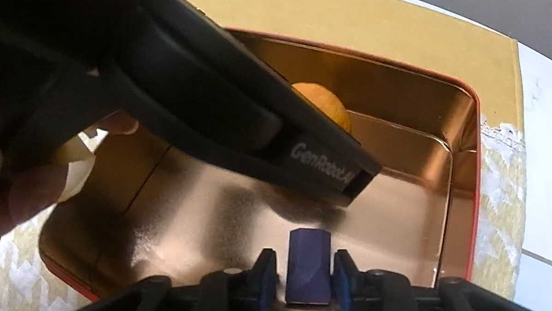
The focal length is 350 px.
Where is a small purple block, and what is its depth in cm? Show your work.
Pixel: (309, 246)
Edge pixels: (308, 228), (308, 303)
Apparent span = 303 - 228 = 75 px
Actual span ≈ 3.7 cm
Distance = focal length * actual span / apparent span = 350 * 3.7 / 75 = 17.3 cm
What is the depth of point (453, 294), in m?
0.082
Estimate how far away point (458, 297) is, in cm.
8.0
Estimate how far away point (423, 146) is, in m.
0.223
